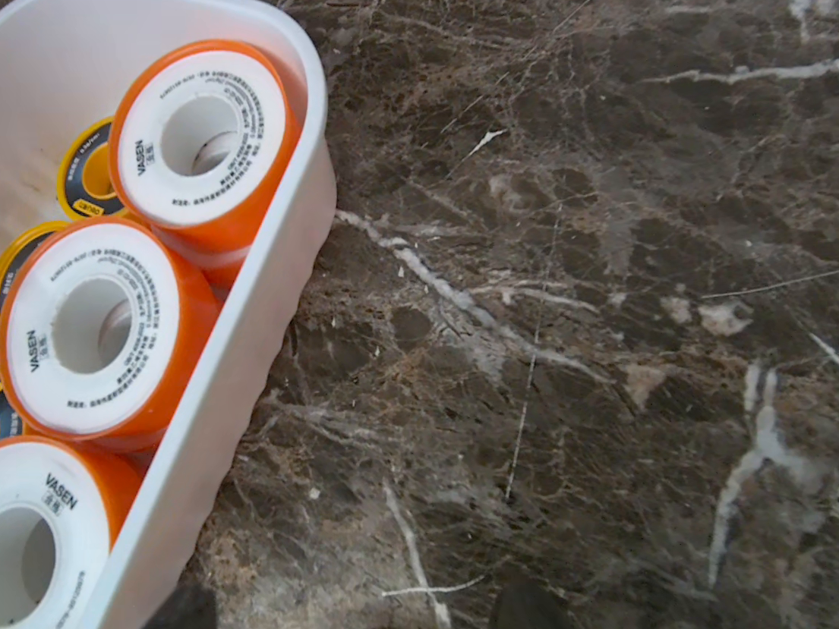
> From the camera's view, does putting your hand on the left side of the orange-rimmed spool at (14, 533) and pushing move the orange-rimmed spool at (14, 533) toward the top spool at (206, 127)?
yes
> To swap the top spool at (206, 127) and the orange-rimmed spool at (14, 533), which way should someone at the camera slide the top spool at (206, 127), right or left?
left
